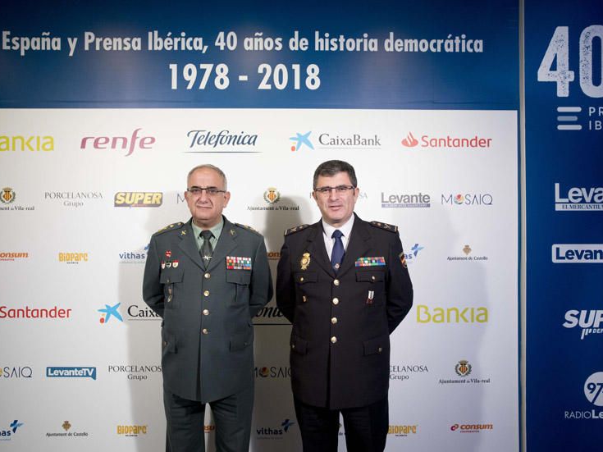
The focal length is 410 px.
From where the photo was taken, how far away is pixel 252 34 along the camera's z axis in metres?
2.70

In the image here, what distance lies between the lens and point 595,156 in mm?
2713

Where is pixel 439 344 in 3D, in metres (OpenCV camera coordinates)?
(0.92, 0.79, 2.70)

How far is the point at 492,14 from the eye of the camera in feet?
8.93

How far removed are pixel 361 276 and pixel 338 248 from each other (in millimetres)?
182

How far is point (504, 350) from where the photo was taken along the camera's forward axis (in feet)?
8.87

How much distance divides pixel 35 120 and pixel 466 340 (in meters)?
3.21

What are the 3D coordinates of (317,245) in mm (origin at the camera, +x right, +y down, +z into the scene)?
(82, 98, 2013)

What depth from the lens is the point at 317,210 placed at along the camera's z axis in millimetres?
2679

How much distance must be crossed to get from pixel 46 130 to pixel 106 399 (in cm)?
182

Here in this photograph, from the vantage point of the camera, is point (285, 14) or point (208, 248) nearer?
point (208, 248)

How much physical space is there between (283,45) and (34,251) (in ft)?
7.01

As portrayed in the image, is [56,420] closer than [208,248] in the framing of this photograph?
No

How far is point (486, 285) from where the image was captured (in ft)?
8.86

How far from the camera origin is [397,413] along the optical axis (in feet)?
8.86

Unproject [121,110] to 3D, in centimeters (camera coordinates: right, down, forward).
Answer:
(-120, -77, 269)

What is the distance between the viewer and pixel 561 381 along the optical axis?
271cm

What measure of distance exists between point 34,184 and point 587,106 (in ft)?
12.2

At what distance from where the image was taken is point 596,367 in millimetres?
2713

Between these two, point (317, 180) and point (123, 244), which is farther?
point (123, 244)

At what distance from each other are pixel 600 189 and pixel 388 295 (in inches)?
70.7
